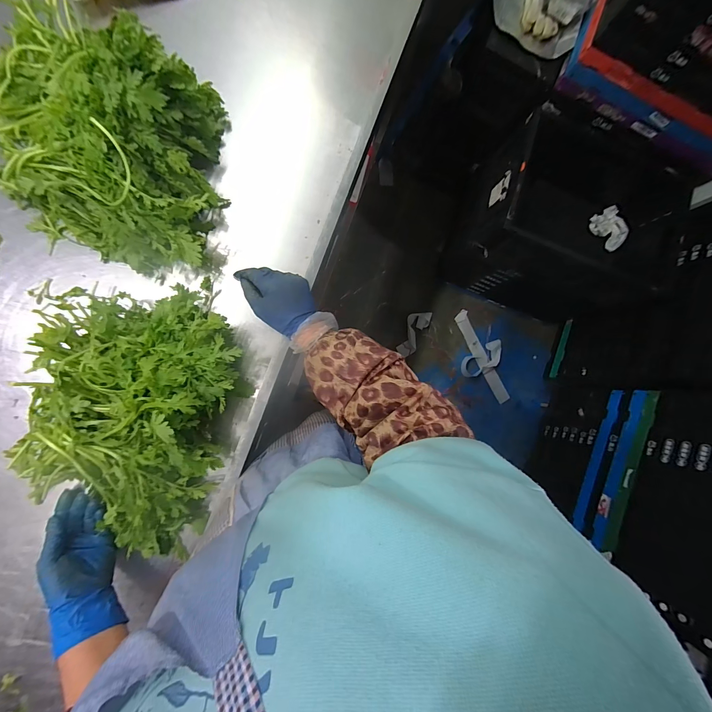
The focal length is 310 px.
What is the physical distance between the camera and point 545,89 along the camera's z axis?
83.4 centimetres

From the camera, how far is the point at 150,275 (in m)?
0.46

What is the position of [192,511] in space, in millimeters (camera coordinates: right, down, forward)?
(-240, 227, 448)

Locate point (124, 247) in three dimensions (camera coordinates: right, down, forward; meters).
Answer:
(-0.317, -0.149, 0.420)

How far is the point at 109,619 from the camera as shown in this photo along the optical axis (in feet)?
1.20

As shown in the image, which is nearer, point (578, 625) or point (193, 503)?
point (578, 625)

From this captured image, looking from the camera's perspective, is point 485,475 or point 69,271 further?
point 69,271

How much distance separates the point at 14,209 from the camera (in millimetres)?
431

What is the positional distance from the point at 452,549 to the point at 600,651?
2.32 inches

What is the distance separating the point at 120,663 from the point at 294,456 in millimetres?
244

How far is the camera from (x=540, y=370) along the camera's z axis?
1.40 metres

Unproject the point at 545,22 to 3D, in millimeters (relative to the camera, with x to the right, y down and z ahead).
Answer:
(497, -874, 803)

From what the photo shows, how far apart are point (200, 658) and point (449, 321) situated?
135.8cm

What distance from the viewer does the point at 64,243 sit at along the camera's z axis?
1.453 feet

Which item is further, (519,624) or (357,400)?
(357,400)

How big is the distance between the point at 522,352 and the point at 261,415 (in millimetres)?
1365

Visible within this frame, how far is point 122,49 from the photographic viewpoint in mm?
343

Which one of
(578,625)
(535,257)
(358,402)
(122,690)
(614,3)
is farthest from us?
(535,257)

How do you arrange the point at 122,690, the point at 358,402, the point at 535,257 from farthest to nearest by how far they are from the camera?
the point at 535,257, the point at 358,402, the point at 122,690

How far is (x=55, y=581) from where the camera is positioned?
0.36m

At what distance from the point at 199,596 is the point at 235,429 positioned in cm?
24.8

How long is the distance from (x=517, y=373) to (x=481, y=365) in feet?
0.67

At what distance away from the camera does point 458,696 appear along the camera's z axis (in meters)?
0.12
